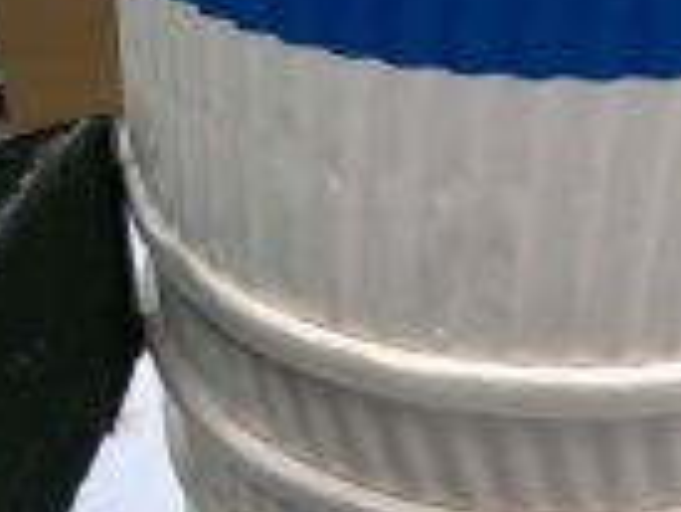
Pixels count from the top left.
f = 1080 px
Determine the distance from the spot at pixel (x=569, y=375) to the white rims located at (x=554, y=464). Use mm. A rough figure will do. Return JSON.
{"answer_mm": 8}
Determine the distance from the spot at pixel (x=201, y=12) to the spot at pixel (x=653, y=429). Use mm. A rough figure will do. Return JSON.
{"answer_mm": 40}
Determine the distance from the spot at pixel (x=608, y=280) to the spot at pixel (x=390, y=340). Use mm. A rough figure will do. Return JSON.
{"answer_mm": 15}
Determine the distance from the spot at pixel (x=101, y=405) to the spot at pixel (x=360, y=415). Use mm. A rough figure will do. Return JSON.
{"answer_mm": 34}
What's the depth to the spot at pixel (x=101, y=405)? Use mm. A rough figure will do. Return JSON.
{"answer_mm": 99}
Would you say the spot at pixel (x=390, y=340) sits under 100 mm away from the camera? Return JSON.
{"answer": true}
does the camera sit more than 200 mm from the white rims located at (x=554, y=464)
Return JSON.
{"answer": false}
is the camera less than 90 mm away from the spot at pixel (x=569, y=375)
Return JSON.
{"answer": true}
